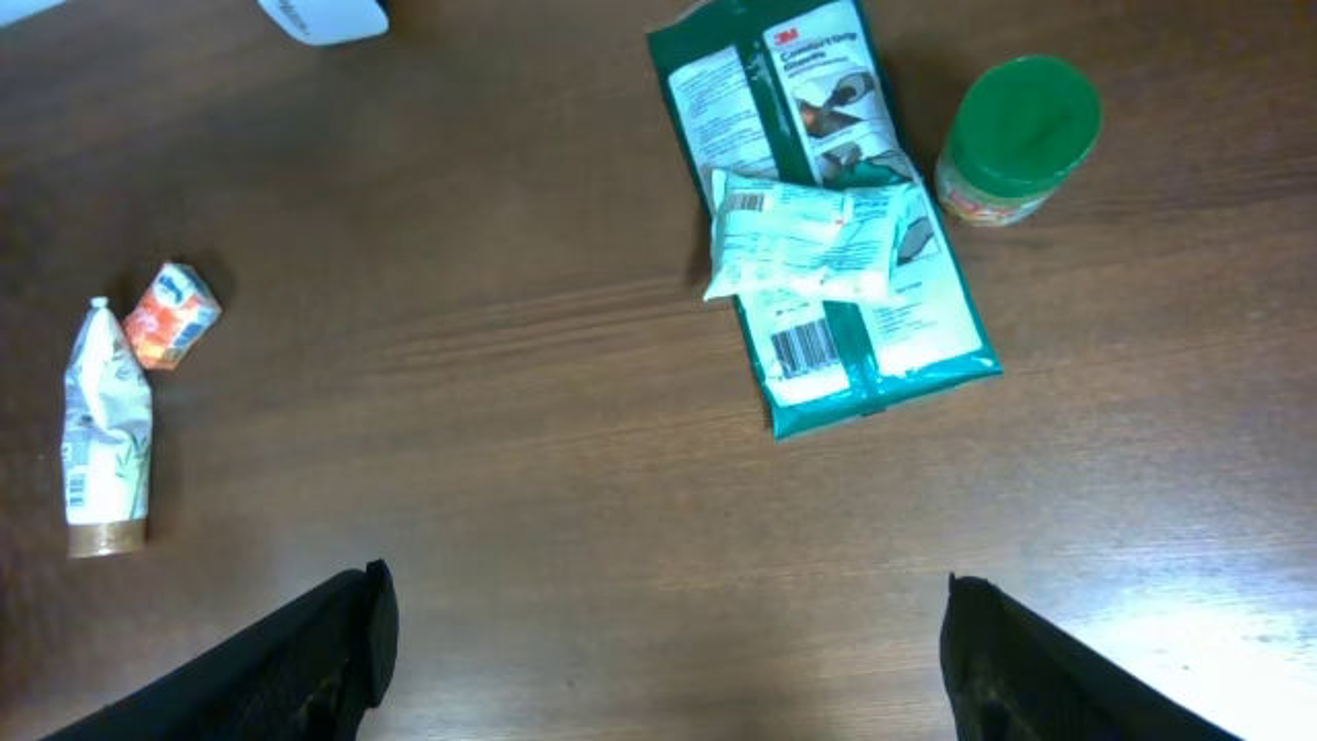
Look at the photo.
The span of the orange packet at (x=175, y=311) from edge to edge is 5.4 centimeters.
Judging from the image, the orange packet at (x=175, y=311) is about 7.8 centimeters long.
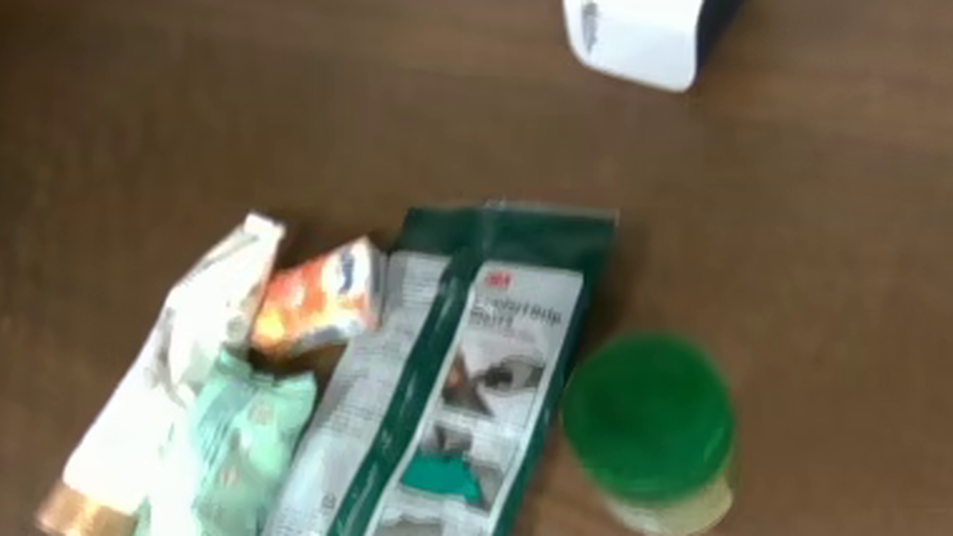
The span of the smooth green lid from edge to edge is 6.2 centimeters.
